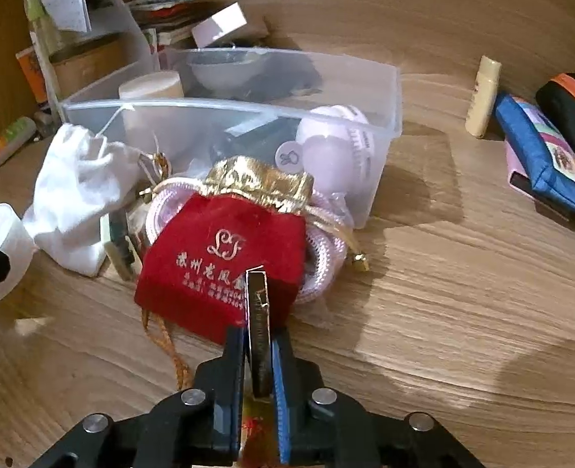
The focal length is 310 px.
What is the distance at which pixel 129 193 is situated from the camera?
7.53 inches

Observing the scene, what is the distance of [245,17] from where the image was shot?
29.8 cm

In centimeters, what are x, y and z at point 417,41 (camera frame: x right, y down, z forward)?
(16.8, -24.1, 31.3)

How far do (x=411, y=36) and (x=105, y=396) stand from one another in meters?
0.450

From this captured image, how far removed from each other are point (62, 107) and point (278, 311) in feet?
0.762

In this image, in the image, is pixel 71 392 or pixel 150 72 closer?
pixel 71 392

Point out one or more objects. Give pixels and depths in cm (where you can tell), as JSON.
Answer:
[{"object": "red velvet pouch", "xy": [227, 256], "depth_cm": 13.9}, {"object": "clear plastic bin", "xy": [390, 93]}, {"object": "small blue packet", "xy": [547, 156]}]

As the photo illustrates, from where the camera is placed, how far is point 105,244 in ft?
0.472

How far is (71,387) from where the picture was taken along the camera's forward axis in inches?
4.50

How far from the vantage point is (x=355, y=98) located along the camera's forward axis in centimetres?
28.3

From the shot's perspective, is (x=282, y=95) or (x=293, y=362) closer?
(x=293, y=362)

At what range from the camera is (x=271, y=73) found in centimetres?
29.1

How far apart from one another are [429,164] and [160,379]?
271 mm

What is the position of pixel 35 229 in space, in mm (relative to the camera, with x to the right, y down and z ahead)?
(-184, -7, 176)

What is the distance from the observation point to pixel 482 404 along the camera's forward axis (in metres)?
0.117

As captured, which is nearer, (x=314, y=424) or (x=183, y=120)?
(x=314, y=424)

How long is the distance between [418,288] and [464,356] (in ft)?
0.158

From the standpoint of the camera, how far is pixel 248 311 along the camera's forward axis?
108 millimetres
